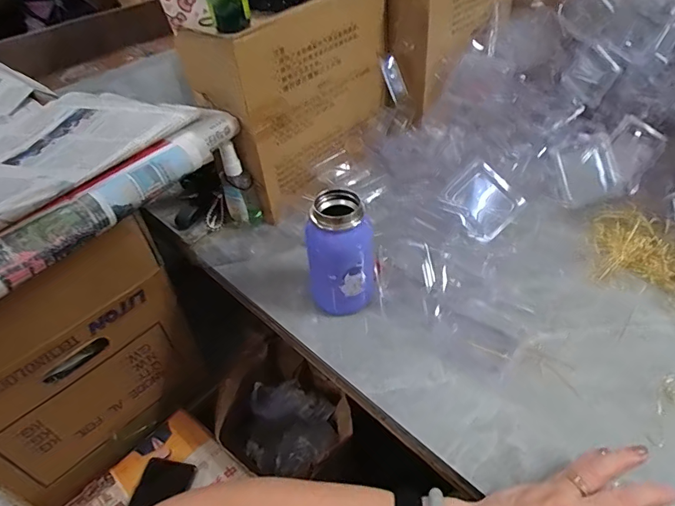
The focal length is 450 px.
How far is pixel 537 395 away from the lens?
1.455 feet

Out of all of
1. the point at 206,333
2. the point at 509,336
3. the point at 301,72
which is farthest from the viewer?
the point at 206,333

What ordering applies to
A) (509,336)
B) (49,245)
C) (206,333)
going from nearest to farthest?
1. (49,245)
2. (509,336)
3. (206,333)

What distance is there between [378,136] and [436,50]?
0.154 m

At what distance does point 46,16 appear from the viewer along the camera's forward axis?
2112 mm

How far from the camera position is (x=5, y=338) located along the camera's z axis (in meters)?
0.518

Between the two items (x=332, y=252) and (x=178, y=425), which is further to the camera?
(x=178, y=425)

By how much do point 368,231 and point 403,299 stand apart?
0.114 meters

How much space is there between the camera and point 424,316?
1.702ft

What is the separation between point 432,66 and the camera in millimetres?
695

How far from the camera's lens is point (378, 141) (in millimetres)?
725

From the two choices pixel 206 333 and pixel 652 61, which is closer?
pixel 652 61

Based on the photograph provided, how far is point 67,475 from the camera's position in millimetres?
685

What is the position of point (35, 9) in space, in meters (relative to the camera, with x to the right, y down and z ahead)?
(-1.418, -1.143, 2.091)

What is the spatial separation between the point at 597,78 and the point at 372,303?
1.744 feet

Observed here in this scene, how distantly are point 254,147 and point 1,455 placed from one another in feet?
1.735

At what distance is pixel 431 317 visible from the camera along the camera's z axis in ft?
1.691

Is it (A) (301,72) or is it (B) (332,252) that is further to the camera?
(A) (301,72)

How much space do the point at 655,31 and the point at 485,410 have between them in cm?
66.5

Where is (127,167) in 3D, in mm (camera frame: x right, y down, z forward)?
(-232, -94, 494)

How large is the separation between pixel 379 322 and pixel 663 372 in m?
0.294

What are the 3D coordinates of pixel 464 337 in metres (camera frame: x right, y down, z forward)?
(0.140, 0.094, 0.494)

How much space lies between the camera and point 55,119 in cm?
62.8
